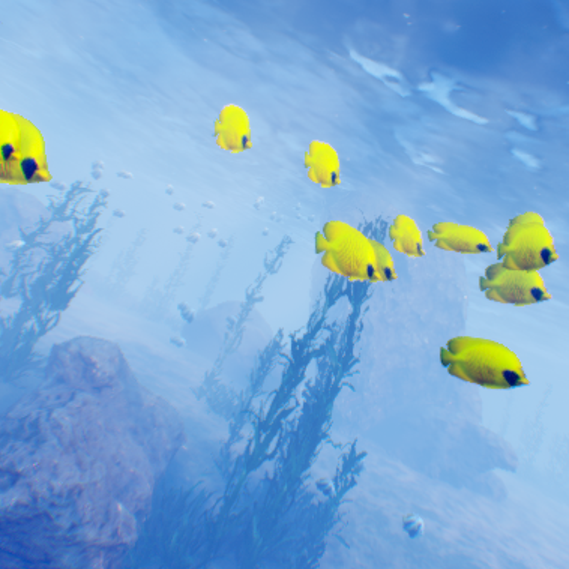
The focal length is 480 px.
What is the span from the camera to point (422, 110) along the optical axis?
51.9ft

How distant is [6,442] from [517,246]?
951cm

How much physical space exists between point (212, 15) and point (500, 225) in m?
16.7

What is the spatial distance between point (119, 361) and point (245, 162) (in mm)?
22385

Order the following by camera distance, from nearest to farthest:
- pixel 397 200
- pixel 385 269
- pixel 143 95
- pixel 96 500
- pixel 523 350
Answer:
pixel 385 269 → pixel 96 500 → pixel 397 200 → pixel 143 95 → pixel 523 350

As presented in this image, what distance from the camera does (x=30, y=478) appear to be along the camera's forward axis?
31.0 ft

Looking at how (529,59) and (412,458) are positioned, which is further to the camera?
(412,458)

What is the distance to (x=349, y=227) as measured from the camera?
15.9ft

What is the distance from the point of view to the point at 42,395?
12.0m

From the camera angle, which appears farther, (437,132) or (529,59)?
(437,132)

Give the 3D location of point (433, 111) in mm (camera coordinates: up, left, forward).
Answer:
(6050, -5209, 15577)

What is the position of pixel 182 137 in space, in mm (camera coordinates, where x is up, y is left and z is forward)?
(10896, 7230, 35230)

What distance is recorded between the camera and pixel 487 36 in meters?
10.8

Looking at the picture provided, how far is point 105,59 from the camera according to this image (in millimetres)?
26084

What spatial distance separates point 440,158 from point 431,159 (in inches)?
23.4

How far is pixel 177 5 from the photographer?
54.9 feet

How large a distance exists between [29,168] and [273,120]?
20.6 m

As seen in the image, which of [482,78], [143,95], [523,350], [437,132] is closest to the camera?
[482,78]

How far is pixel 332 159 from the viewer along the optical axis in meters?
5.17

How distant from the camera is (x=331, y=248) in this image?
4767 millimetres

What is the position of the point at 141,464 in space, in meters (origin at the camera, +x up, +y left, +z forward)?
(-4.11, 3.22, 12.65)

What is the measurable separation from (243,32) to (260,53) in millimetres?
1117

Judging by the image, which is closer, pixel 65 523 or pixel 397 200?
pixel 65 523
